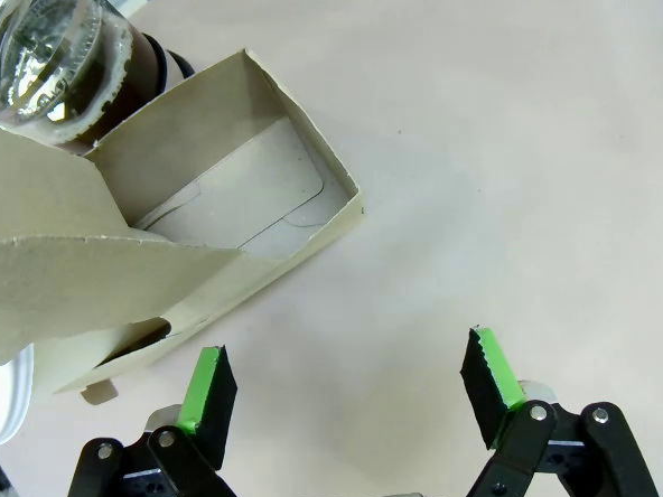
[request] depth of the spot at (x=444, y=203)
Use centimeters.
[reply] about 23 centimeters
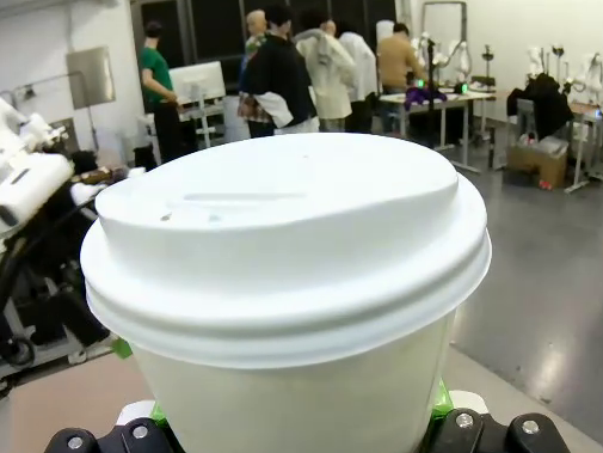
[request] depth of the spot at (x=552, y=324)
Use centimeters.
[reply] about 215 centimeters
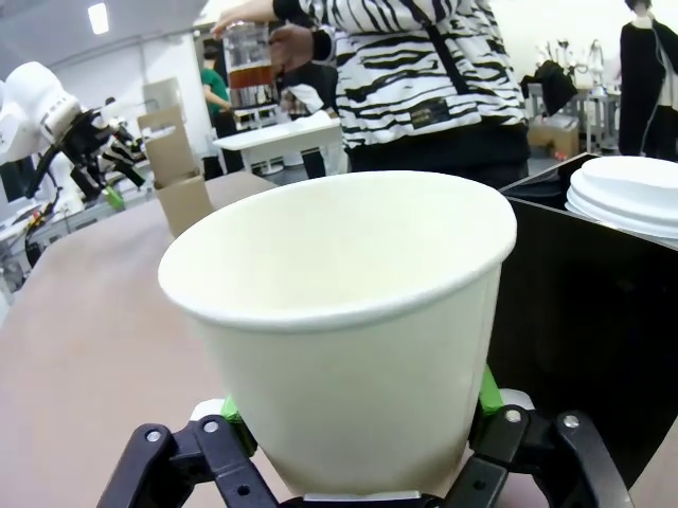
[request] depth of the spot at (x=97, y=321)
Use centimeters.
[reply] about 42 centimeters
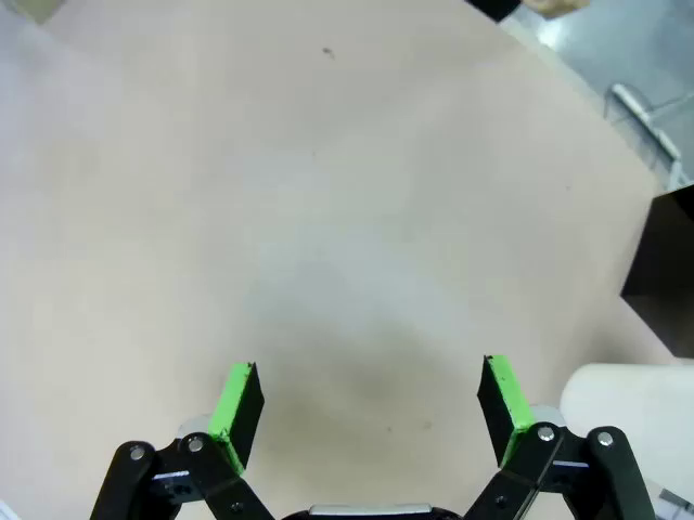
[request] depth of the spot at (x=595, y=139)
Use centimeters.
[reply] about 29 centimeters
